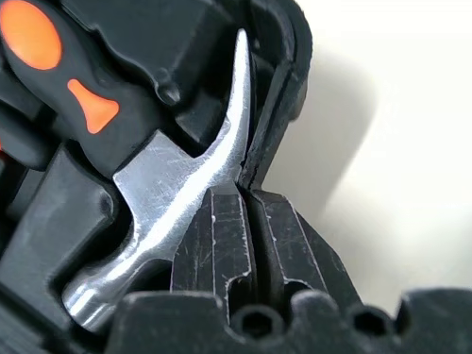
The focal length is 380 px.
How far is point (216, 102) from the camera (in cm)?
13.5
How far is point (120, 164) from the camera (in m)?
0.127
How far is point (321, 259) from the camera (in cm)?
7.1
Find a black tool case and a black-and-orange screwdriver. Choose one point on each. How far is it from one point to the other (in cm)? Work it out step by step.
Black tool case: pixel (256, 325), depth ~ 6.4 cm
Black-and-orange screwdriver: pixel (111, 114), depth ~ 12.8 cm
Offset across the image ~ 6.4 cm
Depth offset = 12.8 - 6.4 = 6.4 cm
Distance = sqrt(offset across the image**2 + depth offset**2) = sqrt(6.4**2 + 6.4**2) = 9.1 cm
